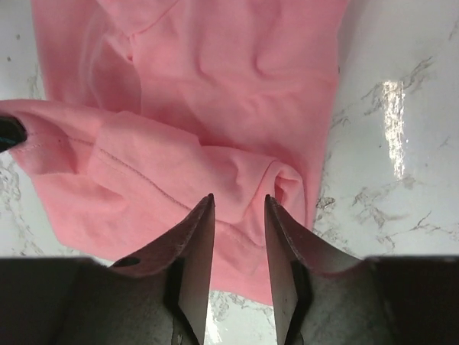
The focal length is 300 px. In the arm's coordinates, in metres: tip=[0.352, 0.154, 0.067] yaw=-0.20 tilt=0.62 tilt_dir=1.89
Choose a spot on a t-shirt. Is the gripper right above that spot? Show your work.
T-shirt: pixel (230, 78)
Spot straight below the gripper: (255, 182)
Offset right in the image: about -0.019 m
Offset up in the image: about 0.057 m
Image right, in the arm's axes = (cos(yaw), sin(yaw)) = (cos(-0.20), sin(-0.20)) = (0.980, -0.199)
Image up, in the arm's axes = (-sin(yaw), cos(yaw)) = (0.199, 0.980)
Move = offset right * image right + offset up * image up = -0.019 * (0.980, -0.199) + 0.057 * (0.199, 0.980) = (-0.007, 0.060) m
Target = tip + move = (0.352, 0.154) + (-0.007, 0.060) = (0.345, 0.214) m
Length of the move = sqrt((-0.007)^2 + 0.060^2) = 0.060 m
Lined up (within 0.02 m)? 0.060 >= 0.02, so no
